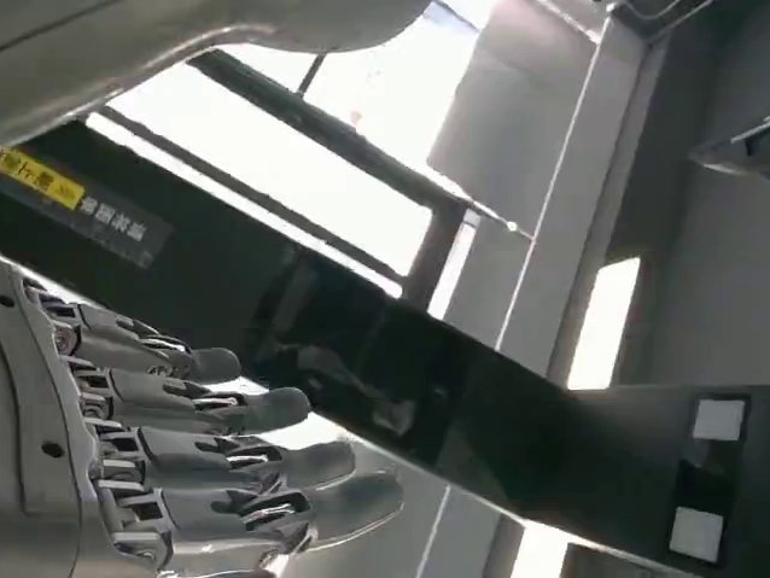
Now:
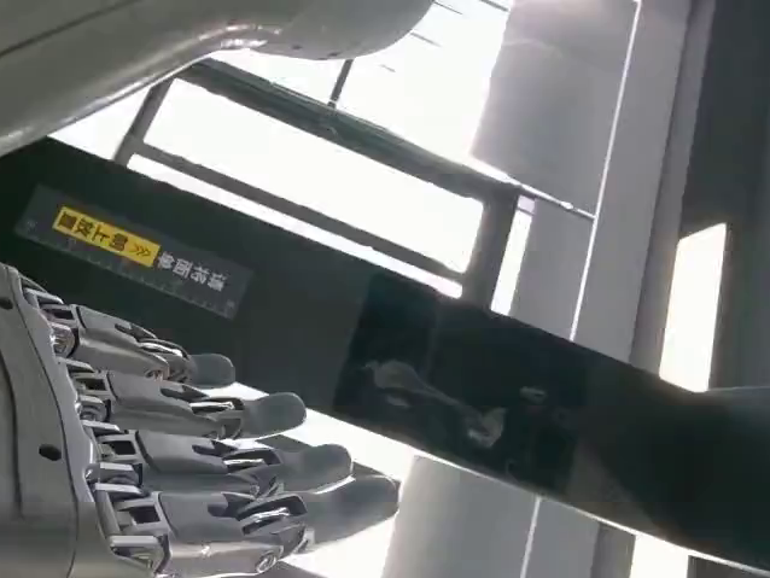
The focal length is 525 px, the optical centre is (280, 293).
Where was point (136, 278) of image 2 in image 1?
[57, 218]
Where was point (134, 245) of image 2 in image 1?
[59, 186]
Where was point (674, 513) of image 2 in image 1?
[528, 491]
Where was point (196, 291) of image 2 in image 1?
[115, 238]
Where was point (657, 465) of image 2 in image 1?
[521, 448]
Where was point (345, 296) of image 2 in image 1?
[259, 262]
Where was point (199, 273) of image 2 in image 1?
[121, 221]
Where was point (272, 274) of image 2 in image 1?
[191, 232]
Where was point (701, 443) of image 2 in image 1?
[560, 432]
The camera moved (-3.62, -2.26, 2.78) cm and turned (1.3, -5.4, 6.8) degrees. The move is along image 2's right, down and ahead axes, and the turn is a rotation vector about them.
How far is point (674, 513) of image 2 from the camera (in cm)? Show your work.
In image 1: (528, 491)
Lens distortion: small
Without the rotation = (528, 491) rotated by (-1.3, 5.4, -6.8) degrees = (618, 480)
Disparity in x = 618 − 674 = -56 px
Pixels from centre = 618 − 280 = 338 px
Depth = (focal length × move right − pixels from centre × move ahead) ÷ disparity = (525 × (-3.62) − 338 × 2.78) ÷ (-56) = (-1900.5 − 939.64) ÷ (-56) = -2840.14 ÷ (-56) = 50.7 cm
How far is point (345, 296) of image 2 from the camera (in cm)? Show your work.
In image 1: (259, 262)
Lens distortion: small
Without the rotation = (259, 262) rotated by (-1.3, 5.4, -6.8) degrees = (306, 274)
Disparity in x = 306 − 345 = -39 px
Pixels from centre = 306 − 280 = 26 px
Depth = (focal length × move right − pixels from centre × move ahead) ÷ disparity = (525 × (-3.62) − 26 × 2.78) ÷ (-39) = (-1900.5 − 72.28) ÷ (-39) = -1972.78 ÷ (-39) = 50.6 cm
